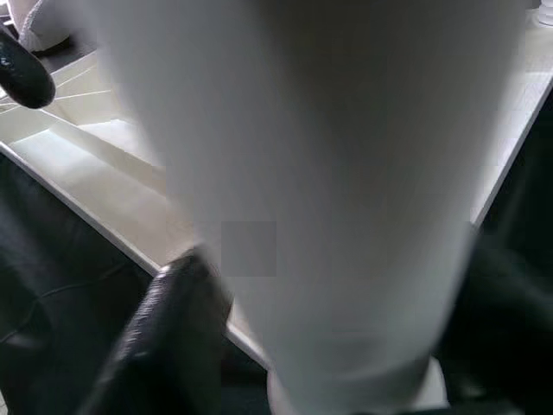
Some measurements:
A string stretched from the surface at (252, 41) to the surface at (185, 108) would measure 33 mm.
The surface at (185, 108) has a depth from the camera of 78 mm.
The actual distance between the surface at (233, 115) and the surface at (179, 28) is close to 21 mm.
